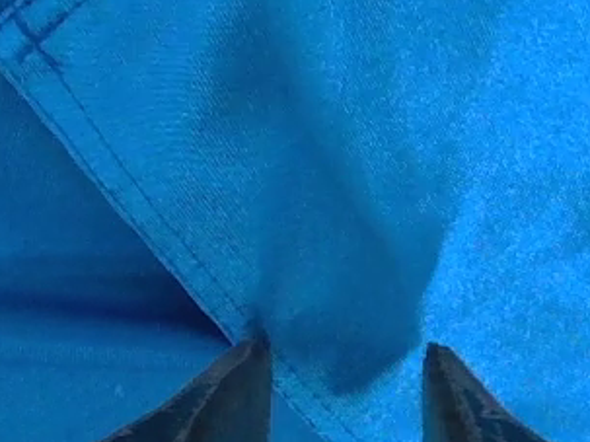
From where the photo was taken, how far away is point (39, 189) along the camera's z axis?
0.152 metres

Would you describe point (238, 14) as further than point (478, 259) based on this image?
No

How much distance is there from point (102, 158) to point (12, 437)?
2.61 inches

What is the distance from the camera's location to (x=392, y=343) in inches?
6.85

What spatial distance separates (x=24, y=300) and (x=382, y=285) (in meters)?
0.068

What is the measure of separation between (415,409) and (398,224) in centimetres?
4.6

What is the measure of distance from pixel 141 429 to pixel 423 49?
0.267 feet

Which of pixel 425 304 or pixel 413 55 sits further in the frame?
pixel 425 304

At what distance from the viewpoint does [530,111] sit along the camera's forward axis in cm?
15.5

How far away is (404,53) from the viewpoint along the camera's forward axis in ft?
0.479

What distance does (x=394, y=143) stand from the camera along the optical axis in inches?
6.04

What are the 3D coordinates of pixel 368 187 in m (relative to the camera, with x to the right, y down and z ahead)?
(0.014, -0.006, 0.157)

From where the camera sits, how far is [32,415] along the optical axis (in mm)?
174

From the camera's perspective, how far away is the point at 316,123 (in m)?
0.150

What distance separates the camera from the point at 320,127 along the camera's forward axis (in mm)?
151

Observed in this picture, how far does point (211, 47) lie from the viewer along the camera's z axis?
142 millimetres

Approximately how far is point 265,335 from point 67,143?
5.3cm

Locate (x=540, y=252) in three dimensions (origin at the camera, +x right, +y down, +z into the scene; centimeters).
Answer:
(5.1, 0.6, 16.9)

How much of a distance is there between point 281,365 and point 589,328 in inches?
2.67

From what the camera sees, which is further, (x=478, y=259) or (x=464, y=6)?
(x=478, y=259)

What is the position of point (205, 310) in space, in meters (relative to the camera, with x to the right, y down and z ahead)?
(-0.017, 0.018, 0.166)
